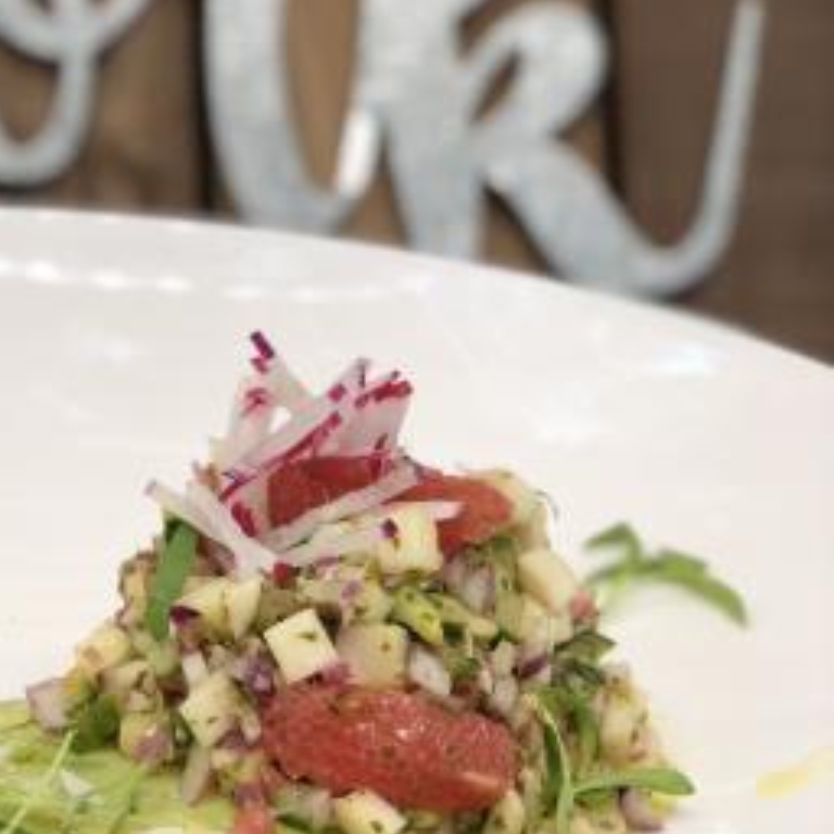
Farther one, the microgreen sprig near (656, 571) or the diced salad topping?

the microgreen sprig

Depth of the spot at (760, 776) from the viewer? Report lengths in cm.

55.1 cm

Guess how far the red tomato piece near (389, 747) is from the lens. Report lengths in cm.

50.4 cm

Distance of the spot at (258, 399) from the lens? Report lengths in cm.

54.1 cm

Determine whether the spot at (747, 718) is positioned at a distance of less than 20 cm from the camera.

no

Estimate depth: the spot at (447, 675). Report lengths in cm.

51.6 cm

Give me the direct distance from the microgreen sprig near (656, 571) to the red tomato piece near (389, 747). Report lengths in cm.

12.3 cm

